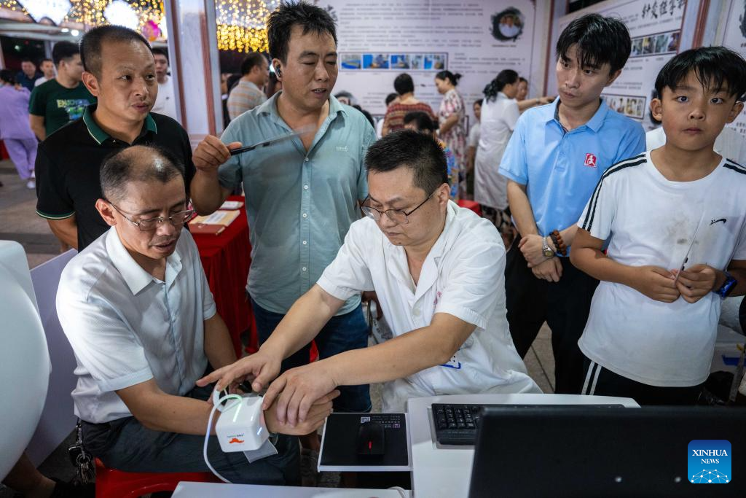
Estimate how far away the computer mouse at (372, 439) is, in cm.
99.4
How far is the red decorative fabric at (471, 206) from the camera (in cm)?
364.6
